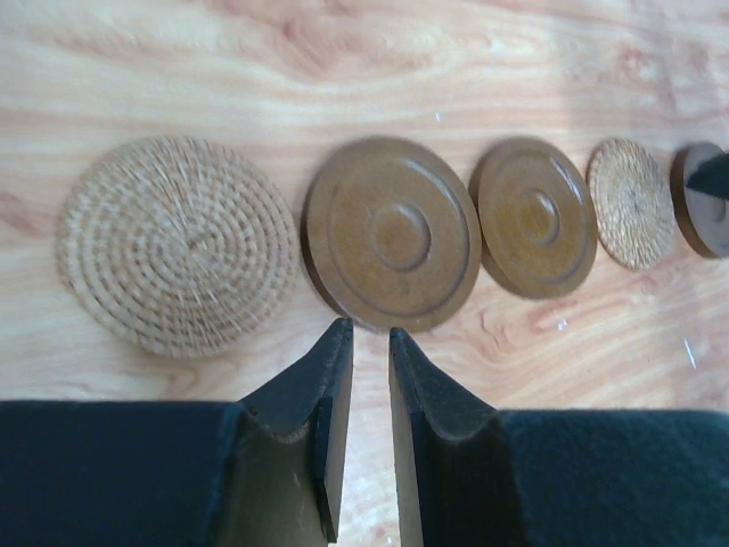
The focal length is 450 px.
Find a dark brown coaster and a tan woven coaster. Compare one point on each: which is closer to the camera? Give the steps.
Dark brown coaster: at (393, 238), depth ≈ 24.4 cm
Tan woven coaster: at (178, 239), depth ≈ 19.5 cm
Depths: 19.5 < 24.4
Answer: tan woven coaster
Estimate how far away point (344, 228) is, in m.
0.23
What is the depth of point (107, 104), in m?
0.19
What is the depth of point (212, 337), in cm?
19.7
